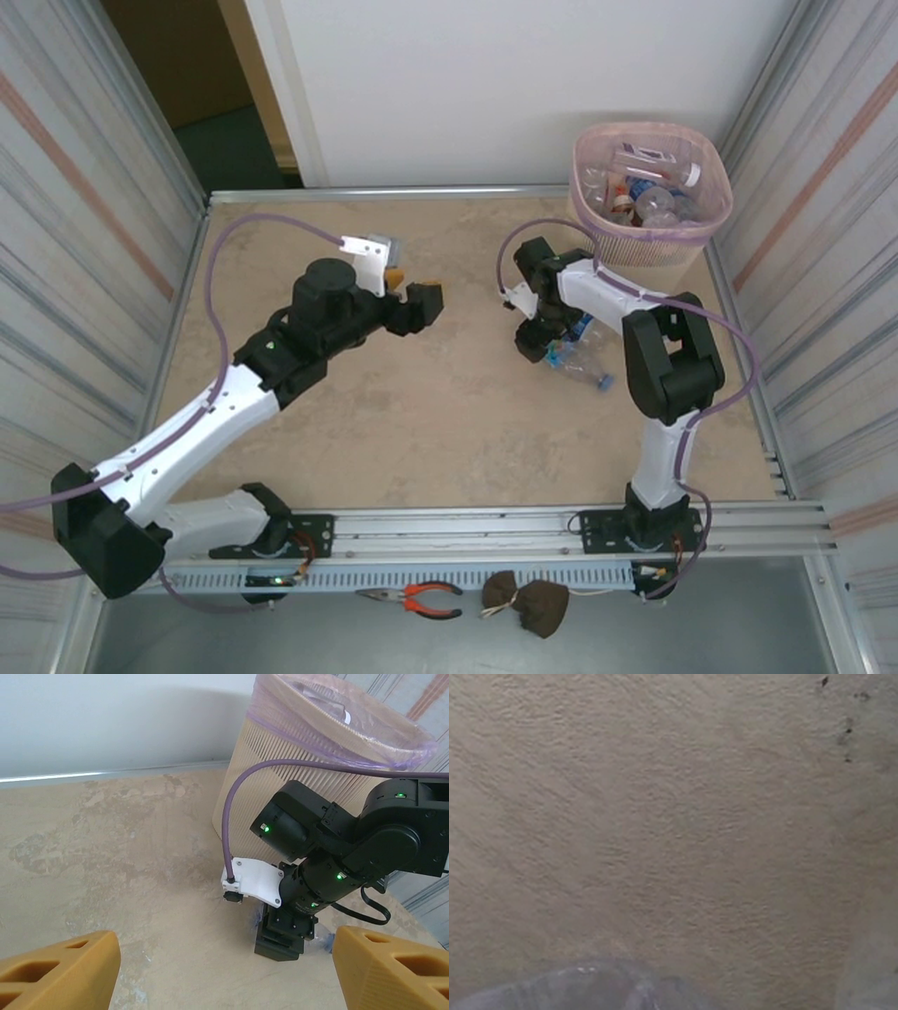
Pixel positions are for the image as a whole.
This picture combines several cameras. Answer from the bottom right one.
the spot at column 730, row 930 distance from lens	111 mm.
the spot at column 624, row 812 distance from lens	100 mm.
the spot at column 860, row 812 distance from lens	110 mm.
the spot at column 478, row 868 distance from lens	98 mm.
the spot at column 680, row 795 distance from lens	102 mm.
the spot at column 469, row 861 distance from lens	97 mm.
